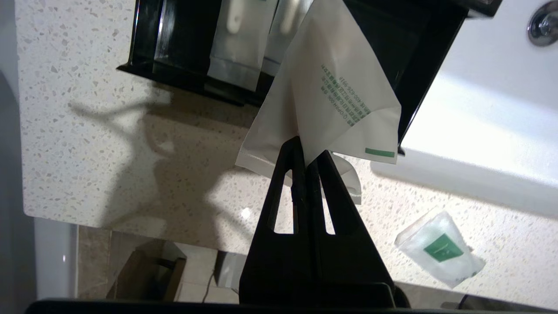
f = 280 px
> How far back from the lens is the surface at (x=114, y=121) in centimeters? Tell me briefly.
About 25.1 cm from the camera.
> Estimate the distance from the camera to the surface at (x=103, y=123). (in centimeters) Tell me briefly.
25.1 cm from the camera.
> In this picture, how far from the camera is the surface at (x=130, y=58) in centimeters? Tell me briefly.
The camera is 18.5 cm from the surface at (x=130, y=58).
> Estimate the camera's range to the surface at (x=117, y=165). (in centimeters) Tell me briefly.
Approximately 26.8 cm.
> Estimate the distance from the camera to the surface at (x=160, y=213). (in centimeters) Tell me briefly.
Roughly 29.1 cm from the viewpoint.
